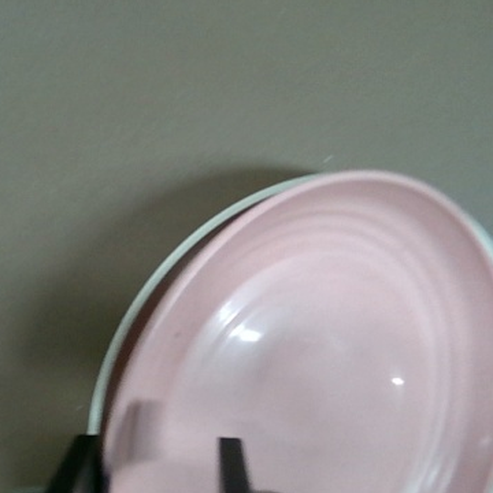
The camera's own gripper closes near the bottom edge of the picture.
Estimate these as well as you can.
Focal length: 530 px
**I'm teleoperating. How do I nudge the gripper in its own frame to get to the beige plate at (110, 360)?**
Left: 2.1cm, up: 3.0cm, forward: 3.9cm.

